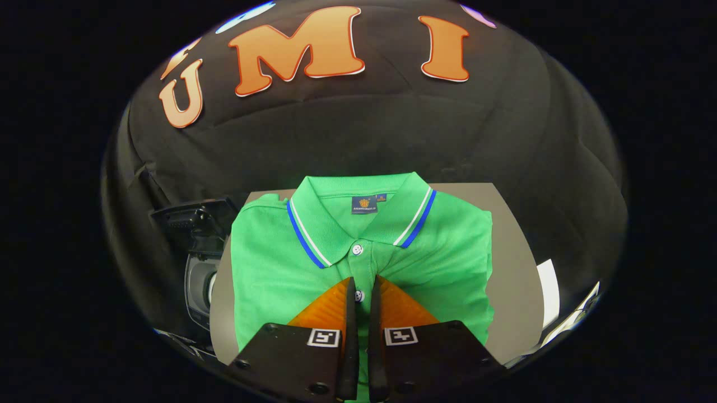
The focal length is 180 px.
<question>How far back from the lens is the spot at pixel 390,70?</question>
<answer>approx. 36.4 centimeters</answer>
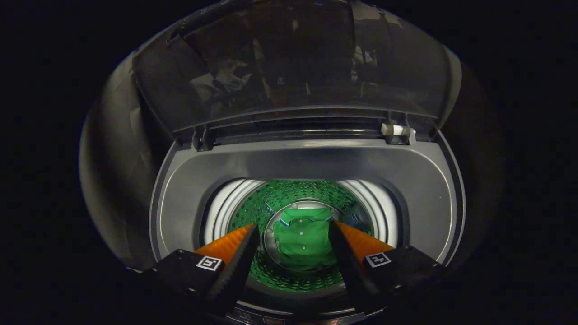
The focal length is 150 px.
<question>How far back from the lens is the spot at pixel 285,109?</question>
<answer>approx. 14.5 centimeters</answer>
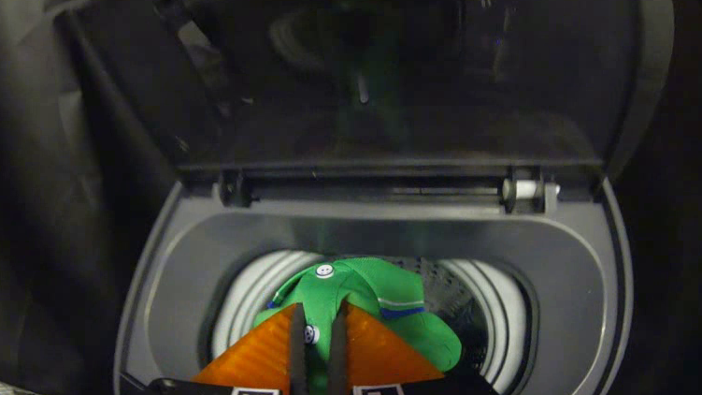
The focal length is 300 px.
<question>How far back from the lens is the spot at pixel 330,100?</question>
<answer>approx. 19.4 centimeters</answer>
